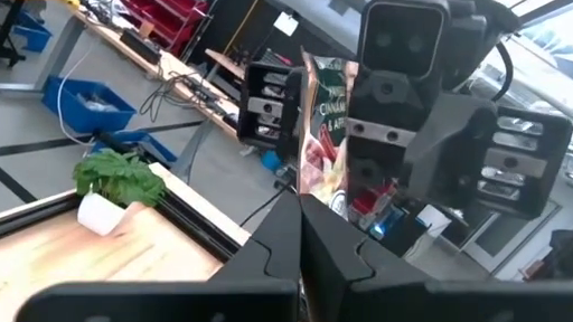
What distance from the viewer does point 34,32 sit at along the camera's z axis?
9.286 ft

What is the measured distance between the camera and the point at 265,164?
4653 millimetres

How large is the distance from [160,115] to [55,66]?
124.7 centimetres

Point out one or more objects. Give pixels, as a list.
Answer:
- tea sachet (322, 125)

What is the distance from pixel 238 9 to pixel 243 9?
5.9 cm

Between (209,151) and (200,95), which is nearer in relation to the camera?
(200,95)

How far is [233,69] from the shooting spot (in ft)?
14.62

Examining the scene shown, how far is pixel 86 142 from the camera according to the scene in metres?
2.42

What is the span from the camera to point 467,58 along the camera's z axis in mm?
228

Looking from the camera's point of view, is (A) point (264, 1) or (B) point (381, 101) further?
(A) point (264, 1)

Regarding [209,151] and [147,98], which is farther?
[209,151]

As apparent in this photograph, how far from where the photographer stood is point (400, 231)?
415.2 cm

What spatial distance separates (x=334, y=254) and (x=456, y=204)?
0.15m

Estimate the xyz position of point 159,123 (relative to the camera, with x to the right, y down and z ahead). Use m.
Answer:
(-1.258, -0.370, 3.502)

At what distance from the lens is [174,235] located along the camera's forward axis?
0.70m

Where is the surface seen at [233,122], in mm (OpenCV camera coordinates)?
(-304, -219, 2034)

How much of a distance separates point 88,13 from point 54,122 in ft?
2.68

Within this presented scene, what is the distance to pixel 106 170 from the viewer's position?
1.707 feet
